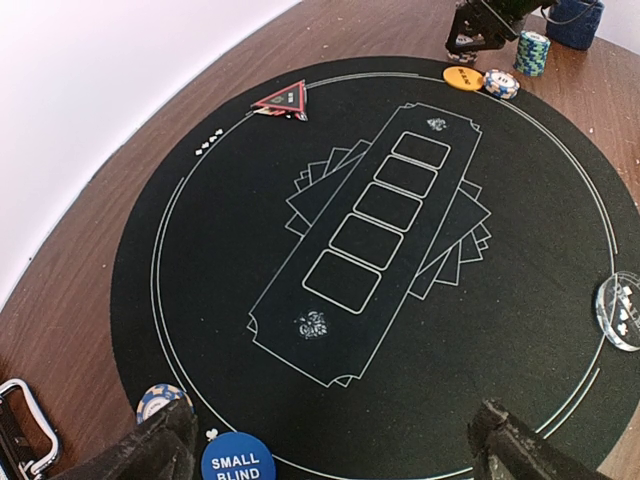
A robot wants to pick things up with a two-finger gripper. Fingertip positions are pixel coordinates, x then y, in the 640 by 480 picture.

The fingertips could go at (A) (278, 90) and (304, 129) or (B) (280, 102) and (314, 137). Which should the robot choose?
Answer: A

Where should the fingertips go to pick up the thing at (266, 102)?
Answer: [[265, 118], [307, 83]]

